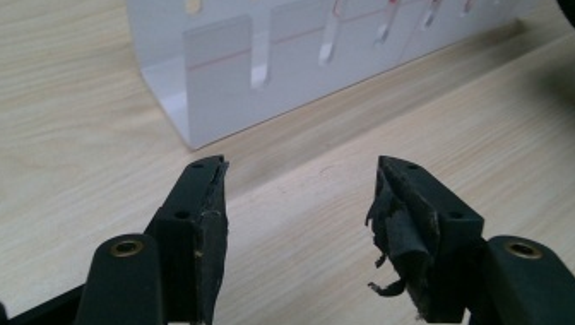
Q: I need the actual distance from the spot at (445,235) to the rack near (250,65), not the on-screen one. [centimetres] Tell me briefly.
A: 10.9cm or so.
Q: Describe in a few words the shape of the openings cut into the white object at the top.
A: Long, narrow slots with rounded ends
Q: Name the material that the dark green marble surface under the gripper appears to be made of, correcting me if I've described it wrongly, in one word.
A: Wood
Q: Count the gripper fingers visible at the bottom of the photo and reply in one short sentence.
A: There are two gripper fingers.
